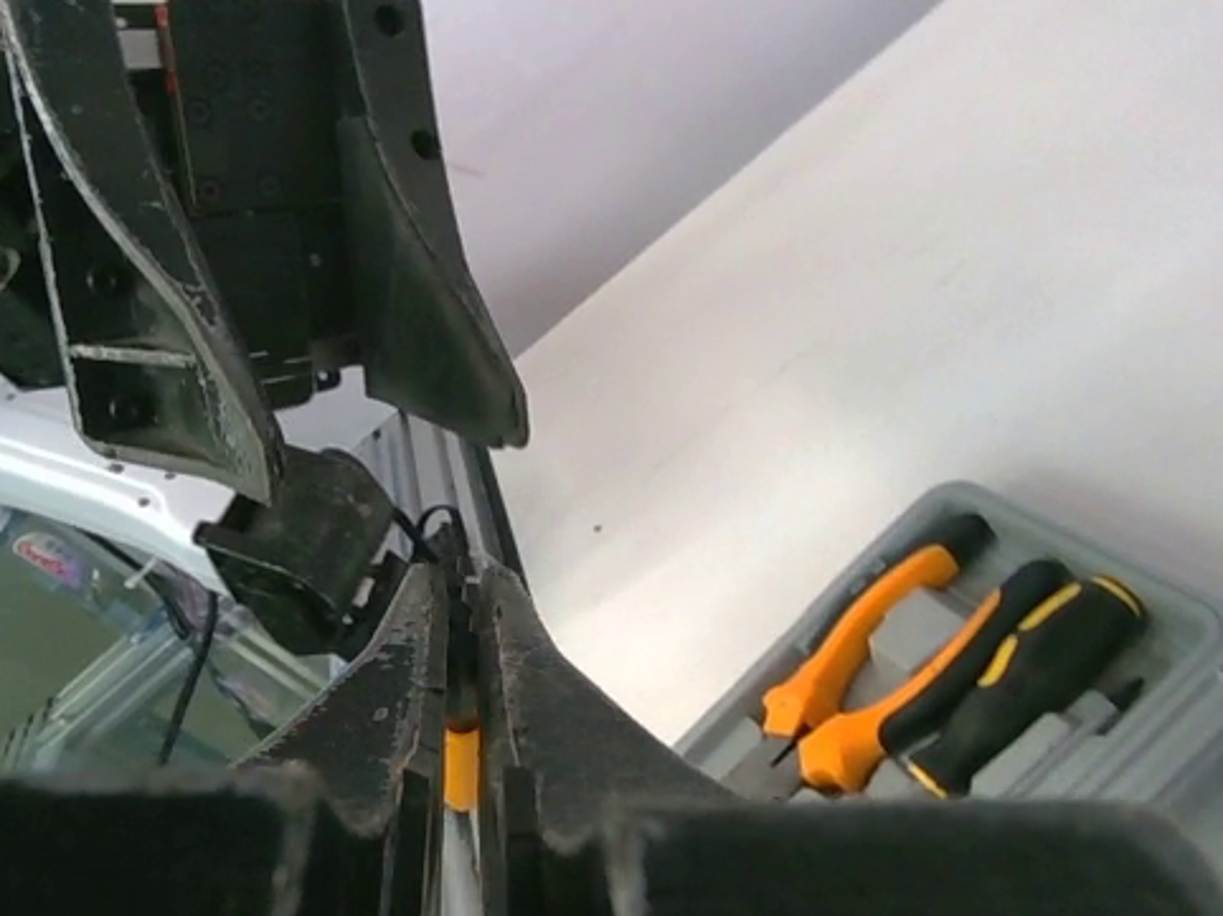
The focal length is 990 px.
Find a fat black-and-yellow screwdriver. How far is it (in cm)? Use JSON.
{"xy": [1059, 650], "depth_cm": 29.7}
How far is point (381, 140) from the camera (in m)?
0.231
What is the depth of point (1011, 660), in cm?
30.5
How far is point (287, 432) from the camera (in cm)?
82.6
